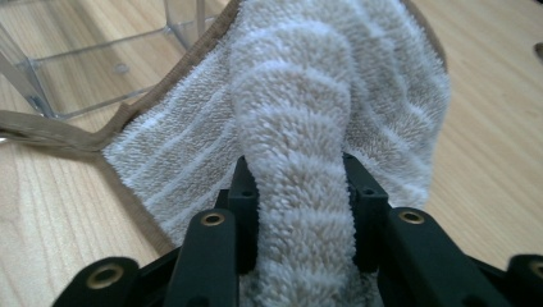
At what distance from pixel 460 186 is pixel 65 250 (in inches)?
7.70

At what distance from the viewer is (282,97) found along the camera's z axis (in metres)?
0.08

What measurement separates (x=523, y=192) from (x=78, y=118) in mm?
250

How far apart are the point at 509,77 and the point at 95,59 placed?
29.8 centimetres

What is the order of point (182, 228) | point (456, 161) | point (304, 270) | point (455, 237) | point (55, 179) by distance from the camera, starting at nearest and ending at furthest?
point (304, 270) → point (182, 228) → point (55, 179) → point (455, 237) → point (456, 161)

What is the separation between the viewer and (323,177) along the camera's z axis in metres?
0.07

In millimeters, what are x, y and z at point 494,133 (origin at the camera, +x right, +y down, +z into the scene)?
(151, -13, 186)

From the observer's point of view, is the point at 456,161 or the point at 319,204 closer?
the point at 319,204

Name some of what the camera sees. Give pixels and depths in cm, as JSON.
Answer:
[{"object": "striped towel", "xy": [301, 114], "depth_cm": 7.5}]

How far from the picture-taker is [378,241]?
0.07 meters

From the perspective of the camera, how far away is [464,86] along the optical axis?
20.6 cm

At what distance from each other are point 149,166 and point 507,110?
24.2cm

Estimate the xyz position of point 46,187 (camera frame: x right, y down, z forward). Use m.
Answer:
(-0.095, 0.014, 0.117)

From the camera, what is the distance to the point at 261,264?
0.07 meters

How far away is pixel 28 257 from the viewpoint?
10.3 centimetres

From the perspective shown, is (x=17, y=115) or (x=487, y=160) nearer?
(x=17, y=115)

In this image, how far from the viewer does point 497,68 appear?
0.741ft

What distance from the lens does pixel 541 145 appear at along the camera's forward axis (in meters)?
0.19
